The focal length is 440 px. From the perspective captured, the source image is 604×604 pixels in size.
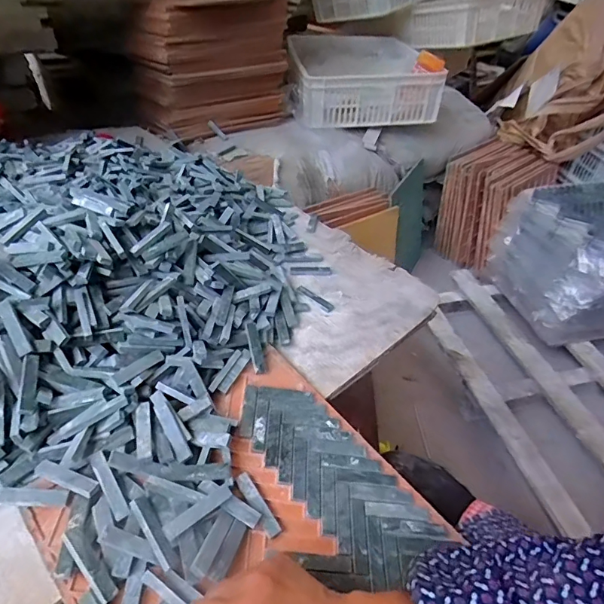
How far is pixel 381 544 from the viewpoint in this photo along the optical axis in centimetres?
41.1

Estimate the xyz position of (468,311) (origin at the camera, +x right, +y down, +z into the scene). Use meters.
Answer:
(0.484, 0.027, 1.304)

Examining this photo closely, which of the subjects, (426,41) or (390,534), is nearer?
(390,534)

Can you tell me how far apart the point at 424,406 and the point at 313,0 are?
1445mm

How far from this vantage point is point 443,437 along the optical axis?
102.7 cm

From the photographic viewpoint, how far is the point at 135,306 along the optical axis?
0.504 metres

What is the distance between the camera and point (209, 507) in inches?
15.26

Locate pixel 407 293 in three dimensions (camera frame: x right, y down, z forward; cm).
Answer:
(15.5, -1.3, 65.8)

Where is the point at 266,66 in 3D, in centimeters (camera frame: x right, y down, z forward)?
(-8.5, -57.2, 107.0)

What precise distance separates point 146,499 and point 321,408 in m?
0.200

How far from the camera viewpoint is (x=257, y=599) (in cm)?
29.0

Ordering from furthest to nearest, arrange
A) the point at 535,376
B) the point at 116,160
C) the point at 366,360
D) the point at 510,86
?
the point at 510,86 > the point at 535,376 > the point at 116,160 > the point at 366,360

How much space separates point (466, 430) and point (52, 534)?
87.7cm

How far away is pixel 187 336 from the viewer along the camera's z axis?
50.8cm

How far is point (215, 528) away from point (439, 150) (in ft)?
4.658

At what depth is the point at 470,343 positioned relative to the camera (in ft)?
4.243

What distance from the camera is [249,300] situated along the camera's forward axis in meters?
0.568

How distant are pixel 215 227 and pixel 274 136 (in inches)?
25.94

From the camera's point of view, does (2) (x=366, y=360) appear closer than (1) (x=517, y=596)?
No

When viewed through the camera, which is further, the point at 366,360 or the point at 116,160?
the point at 116,160

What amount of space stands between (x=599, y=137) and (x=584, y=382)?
0.943m

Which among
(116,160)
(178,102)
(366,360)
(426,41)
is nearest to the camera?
(366,360)

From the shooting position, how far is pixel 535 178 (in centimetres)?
149.9
